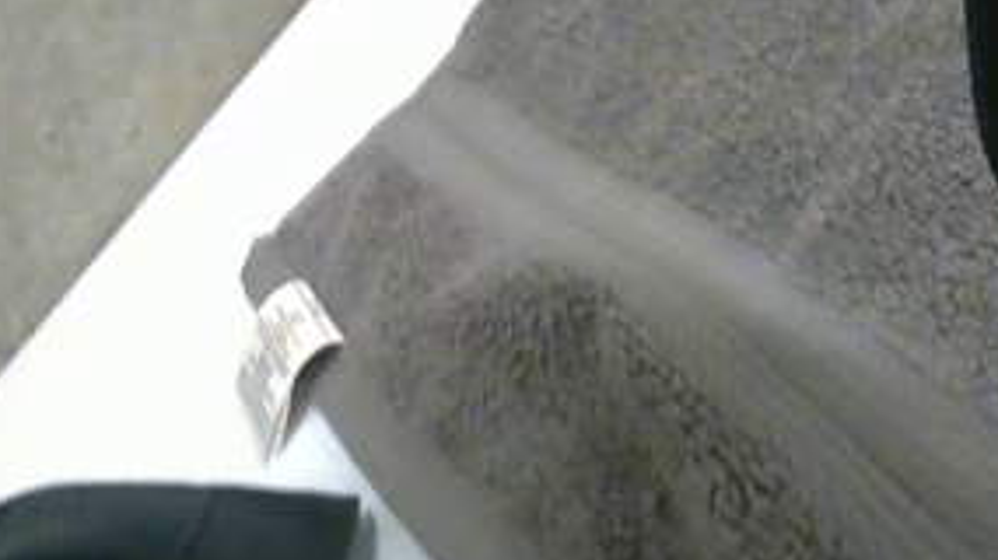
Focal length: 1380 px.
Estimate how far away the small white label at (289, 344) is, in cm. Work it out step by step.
Actual span ≈ 4.2 cm
Edges: (248, 417), (317, 295)
Span in pixels = √((317 − 248)² + (417 − 295)²) = 140 px
Distance from the camera = focal length × actual span / span in pixels = 1380 × 4.2 / 140 = 41.4 cm
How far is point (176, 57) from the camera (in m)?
0.629
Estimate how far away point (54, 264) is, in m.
0.619
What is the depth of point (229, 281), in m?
0.493
